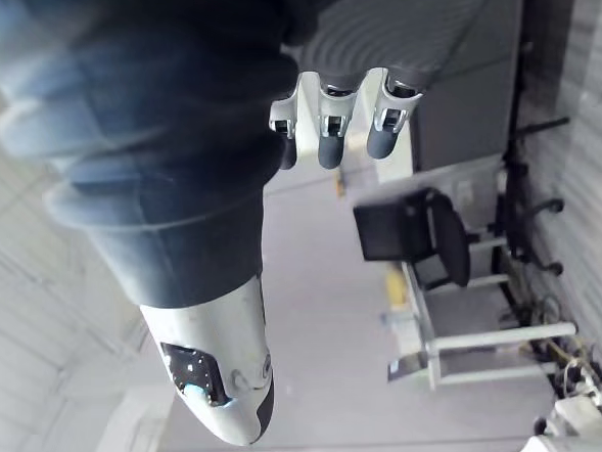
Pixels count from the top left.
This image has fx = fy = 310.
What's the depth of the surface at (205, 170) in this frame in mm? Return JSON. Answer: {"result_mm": 65}
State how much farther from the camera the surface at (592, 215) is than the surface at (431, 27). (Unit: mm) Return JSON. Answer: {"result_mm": 929}
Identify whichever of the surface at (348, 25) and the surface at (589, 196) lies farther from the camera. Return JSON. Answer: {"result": "surface at (589, 196)"}
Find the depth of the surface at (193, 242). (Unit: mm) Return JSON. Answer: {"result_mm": 71}
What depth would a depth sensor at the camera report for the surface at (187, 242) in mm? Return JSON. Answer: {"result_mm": 70}
